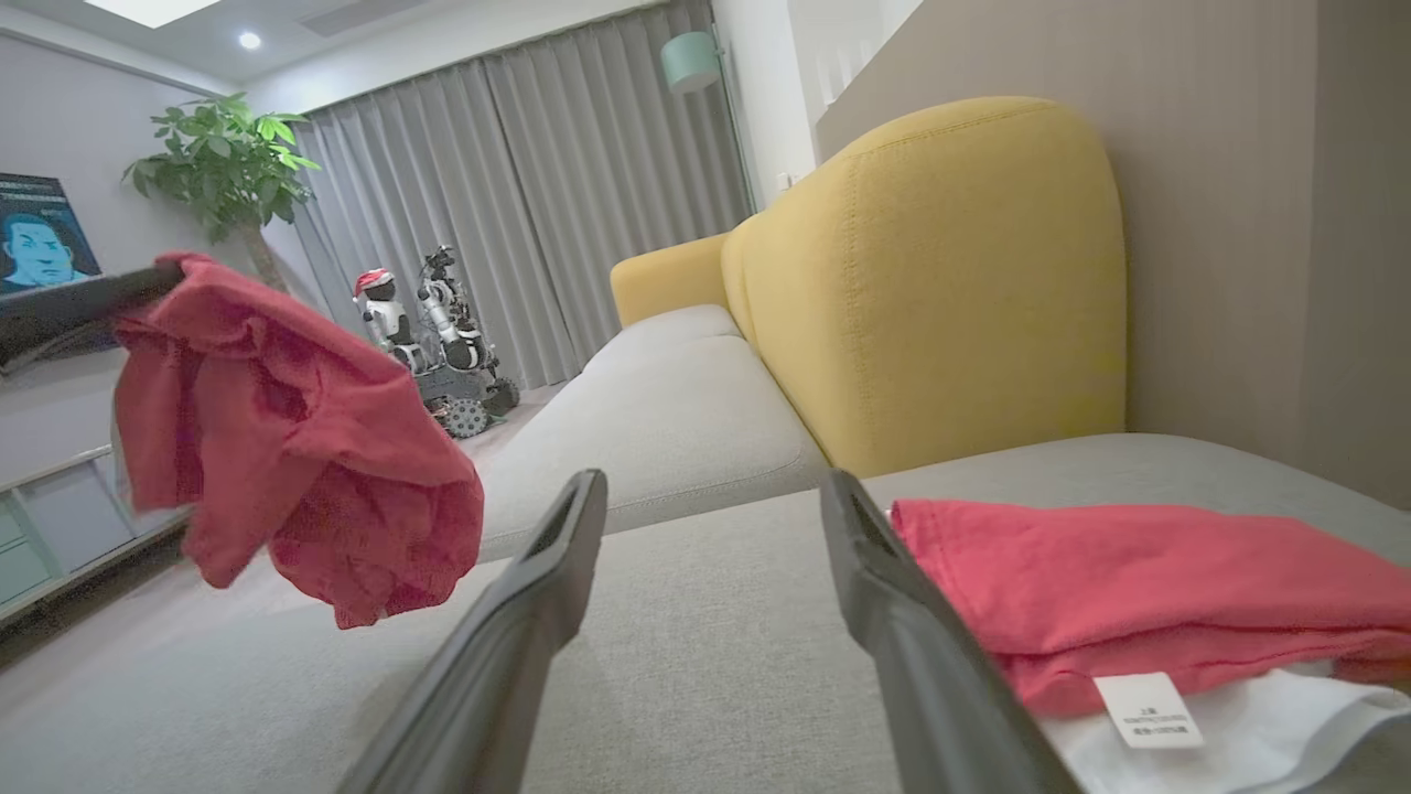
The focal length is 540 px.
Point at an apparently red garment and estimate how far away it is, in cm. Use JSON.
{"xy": [277, 428], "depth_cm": 25.3}
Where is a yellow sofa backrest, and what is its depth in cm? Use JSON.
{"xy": [923, 274], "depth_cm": 53.9}
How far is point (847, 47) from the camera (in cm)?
162.0
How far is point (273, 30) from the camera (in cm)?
277.8
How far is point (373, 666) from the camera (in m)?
0.38
